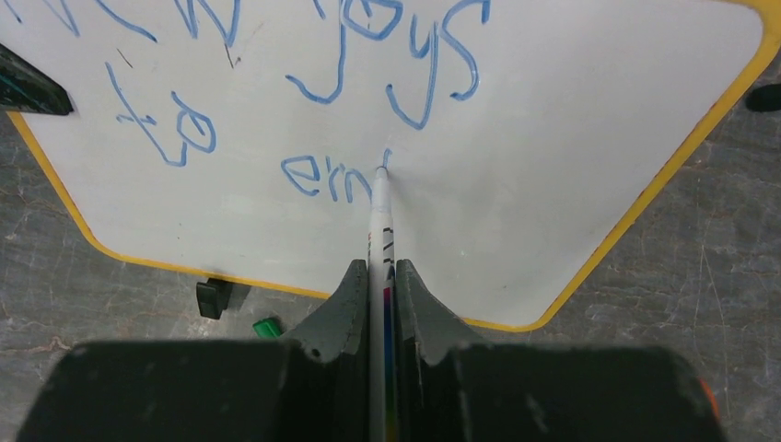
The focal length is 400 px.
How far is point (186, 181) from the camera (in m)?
0.20
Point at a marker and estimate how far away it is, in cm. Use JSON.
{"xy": [380, 220], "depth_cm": 15.7}
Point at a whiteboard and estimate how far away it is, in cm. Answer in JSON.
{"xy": [527, 103], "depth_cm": 15.1}
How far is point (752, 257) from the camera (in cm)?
29.9
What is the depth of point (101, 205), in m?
0.22
